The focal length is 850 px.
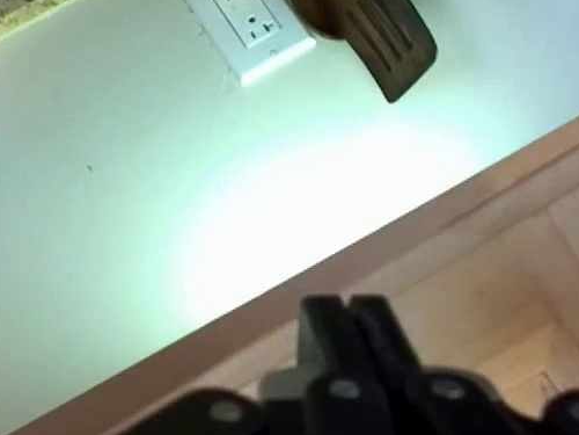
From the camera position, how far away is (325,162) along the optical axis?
675 millimetres

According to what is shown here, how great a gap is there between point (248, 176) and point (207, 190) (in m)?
0.03

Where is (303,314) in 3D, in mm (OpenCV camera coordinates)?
(3, 19, 161)

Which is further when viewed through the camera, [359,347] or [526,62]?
[526,62]

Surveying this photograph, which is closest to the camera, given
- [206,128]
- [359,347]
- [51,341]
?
[359,347]

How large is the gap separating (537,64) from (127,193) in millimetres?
344

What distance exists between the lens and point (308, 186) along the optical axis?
0.67 meters

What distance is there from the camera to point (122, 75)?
27.47 inches

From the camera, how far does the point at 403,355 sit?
14.4 centimetres

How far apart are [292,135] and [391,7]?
4.68 inches

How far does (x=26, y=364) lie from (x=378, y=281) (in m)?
0.40

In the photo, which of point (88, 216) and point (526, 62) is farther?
point (526, 62)

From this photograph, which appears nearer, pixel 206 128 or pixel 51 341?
pixel 51 341

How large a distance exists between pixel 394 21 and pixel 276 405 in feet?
1.82

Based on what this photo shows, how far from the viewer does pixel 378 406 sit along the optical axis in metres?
0.12

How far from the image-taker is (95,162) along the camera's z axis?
669mm

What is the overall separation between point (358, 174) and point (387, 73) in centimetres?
8.0

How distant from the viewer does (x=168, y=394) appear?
0.952 feet

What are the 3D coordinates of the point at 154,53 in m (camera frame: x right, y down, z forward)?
(-0.112, -0.134, 0.706)

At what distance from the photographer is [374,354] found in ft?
0.49

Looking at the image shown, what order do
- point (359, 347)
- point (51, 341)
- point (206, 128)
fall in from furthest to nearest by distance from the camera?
point (206, 128) → point (51, 341) → point (359, 347)

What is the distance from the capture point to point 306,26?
0.71 m

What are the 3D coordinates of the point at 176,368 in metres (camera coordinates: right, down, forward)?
(-0.040, 0.054, 0.297)
